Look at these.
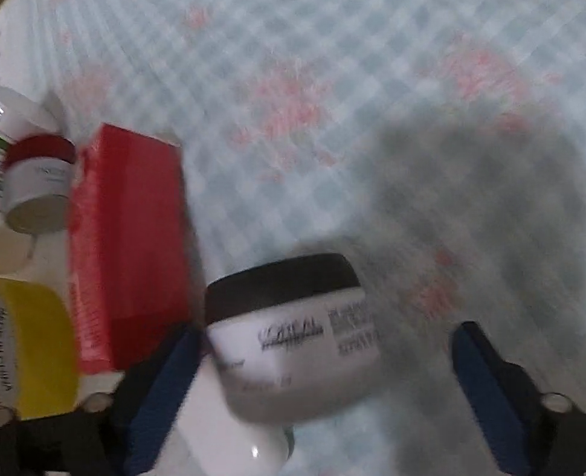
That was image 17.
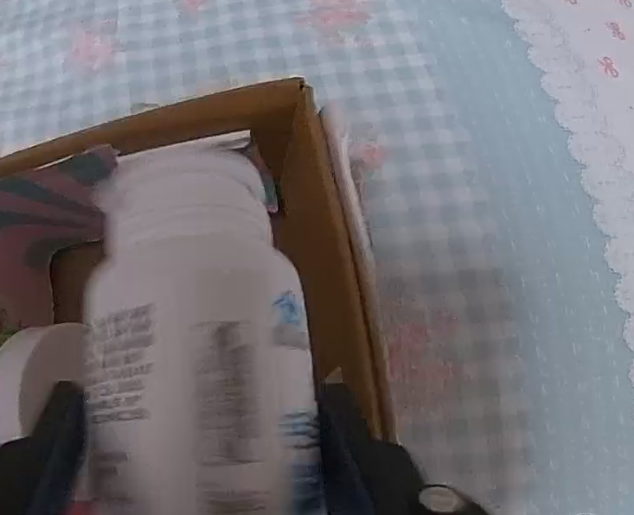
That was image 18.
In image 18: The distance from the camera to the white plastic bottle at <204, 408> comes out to 8.6cm.
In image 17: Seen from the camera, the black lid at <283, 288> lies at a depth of 10.9cm.
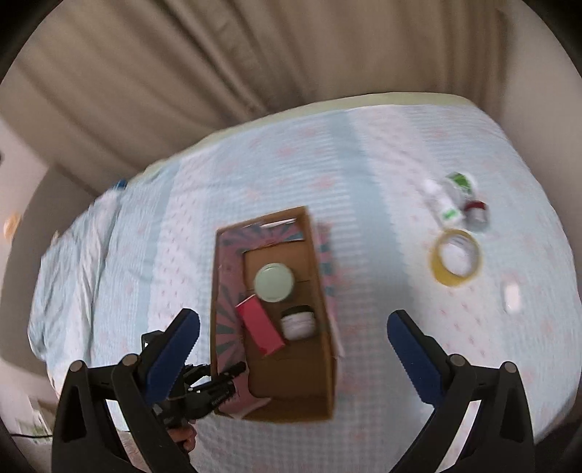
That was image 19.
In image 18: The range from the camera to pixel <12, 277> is 22.3cm.
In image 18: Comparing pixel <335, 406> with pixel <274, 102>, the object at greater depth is pixel <274, 102>.
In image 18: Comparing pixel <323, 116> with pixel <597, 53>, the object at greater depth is pixel <597, 53>.
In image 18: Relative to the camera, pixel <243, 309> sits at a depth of 9.4cm.
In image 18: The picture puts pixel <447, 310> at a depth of 25.1cm.
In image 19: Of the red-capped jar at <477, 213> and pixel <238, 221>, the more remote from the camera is pixel <238, 221>.
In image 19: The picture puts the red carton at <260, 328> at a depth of 34.7cm.
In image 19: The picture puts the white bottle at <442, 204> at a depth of 33.3cm.
